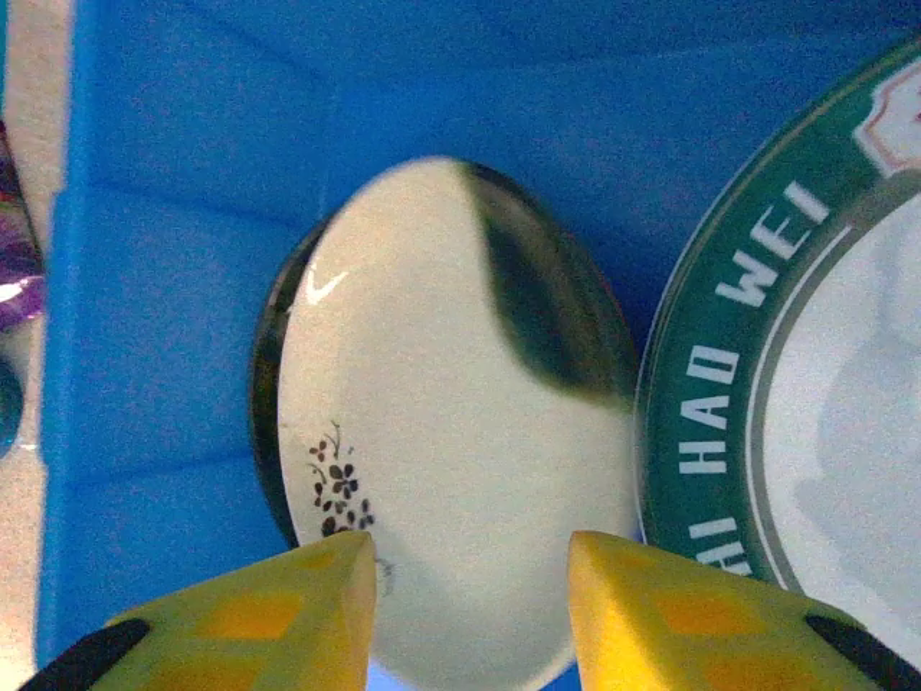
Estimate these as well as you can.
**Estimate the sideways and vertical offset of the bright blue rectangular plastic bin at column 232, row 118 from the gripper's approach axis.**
left 8.2 cm; up 5.9 cm

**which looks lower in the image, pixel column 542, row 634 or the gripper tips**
pixel column 542, row 634

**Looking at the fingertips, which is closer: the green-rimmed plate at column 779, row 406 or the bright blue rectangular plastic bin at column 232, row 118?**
the green-rimmed plate

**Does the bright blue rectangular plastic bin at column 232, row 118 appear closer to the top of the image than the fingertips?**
yes

